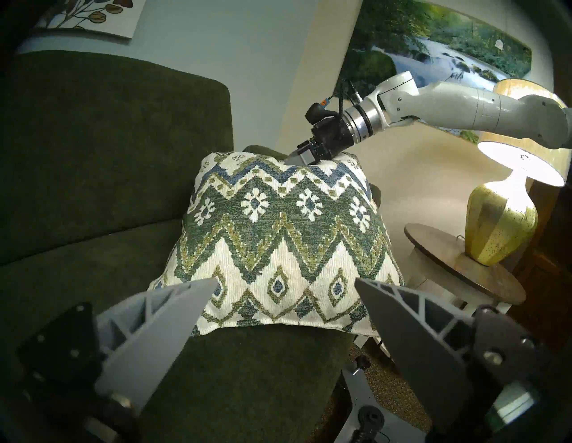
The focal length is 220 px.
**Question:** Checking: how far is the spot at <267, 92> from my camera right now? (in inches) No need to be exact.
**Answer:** 55 inches

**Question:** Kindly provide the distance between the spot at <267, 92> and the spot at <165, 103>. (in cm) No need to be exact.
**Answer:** 105 centimeters

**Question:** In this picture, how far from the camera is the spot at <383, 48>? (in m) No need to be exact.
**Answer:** 1.22 meters

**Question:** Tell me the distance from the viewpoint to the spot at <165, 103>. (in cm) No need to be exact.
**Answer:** 53 centimeters

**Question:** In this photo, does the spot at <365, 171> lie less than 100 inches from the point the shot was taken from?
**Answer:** yes

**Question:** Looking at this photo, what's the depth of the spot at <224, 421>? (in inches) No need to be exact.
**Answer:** 9 inches

